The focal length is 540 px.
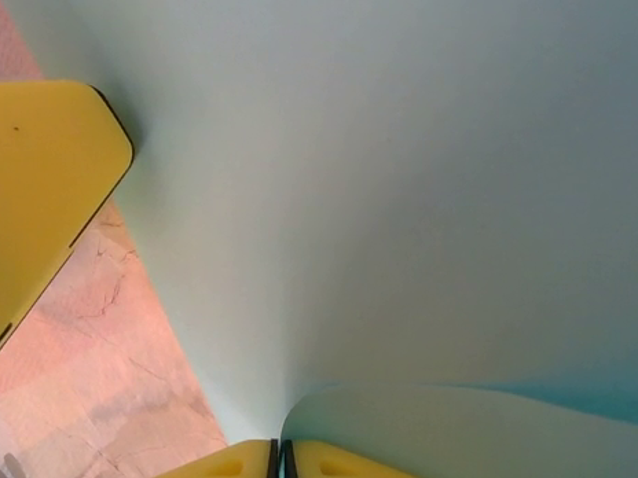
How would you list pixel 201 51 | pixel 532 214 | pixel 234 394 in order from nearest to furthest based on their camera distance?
1. pixel 532 214
2. pixel 201 51
3. pixel 234 394

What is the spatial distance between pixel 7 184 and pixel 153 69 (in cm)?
2.9

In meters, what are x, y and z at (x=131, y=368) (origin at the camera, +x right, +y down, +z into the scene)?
(-0.047, 0.033, 0.131)

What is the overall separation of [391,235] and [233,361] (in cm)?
4.8

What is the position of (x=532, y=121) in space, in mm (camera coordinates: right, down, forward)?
(19, -11, 52)

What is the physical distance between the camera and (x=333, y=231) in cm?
7.1

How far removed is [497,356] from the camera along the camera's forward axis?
6.2cm

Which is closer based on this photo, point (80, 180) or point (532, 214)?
point (532, 214)

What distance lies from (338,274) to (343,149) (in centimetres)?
1.7

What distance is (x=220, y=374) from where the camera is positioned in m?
0.104

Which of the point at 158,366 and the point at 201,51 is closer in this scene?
the point at 201,51

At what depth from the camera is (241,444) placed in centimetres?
8.3

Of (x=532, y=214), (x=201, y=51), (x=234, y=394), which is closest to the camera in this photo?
(x=532, y=214)

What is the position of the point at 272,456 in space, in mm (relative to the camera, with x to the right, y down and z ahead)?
(-7, 33, 80)

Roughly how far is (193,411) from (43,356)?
3.52 inches

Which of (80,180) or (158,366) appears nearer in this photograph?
(80,180)

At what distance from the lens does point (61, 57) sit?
9.9 cm

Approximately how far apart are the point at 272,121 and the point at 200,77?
0.048 ft

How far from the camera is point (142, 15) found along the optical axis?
81 millimetres

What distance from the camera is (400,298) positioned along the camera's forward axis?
68 millimetres

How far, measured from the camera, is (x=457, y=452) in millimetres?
68

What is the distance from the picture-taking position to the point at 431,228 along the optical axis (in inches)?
2.43
